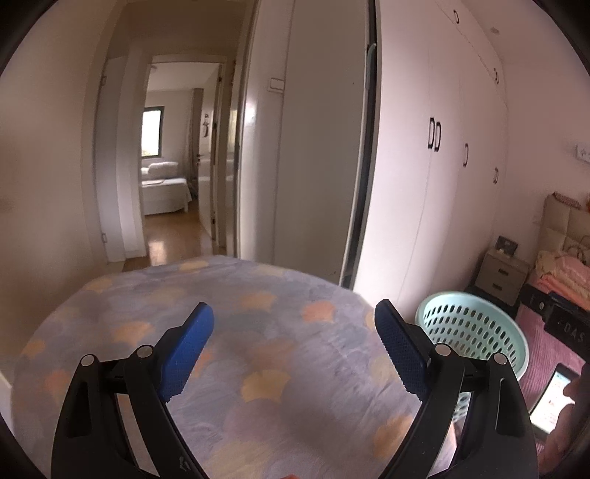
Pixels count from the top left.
Of the point at column 163, row 168 and the point at column 425, row 149, which sits deeper in the scene?
(a) the point at column 163, row 168
(b) the point at column 425, row 149
=> (a) the point at column 163, row 168
Nearer to camera: the point at column 252, row 385, or the point at column 291, row 254?
(a) the point at column 291, row 254
(b) the point at column 252, row 385
=> (b) the point at column 252, row 385
I need to know which is nearer the camera, the point at column 270, row 210 or the point at column 132, row 288.
(a) the point at column 132, row 288
(b) the point at column 270, row 210
=> (a) the point at column 132, row 288
